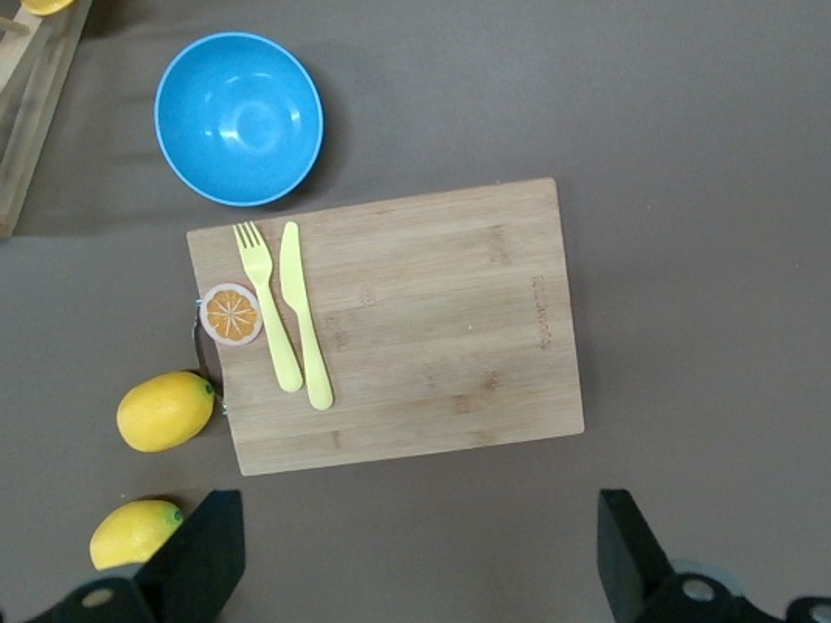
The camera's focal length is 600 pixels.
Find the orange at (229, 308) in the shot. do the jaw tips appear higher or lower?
Lower.
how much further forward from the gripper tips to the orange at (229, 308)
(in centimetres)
37.8 centimetres forward.
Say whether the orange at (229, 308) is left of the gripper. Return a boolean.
true
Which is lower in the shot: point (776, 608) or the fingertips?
Point (776, 608).
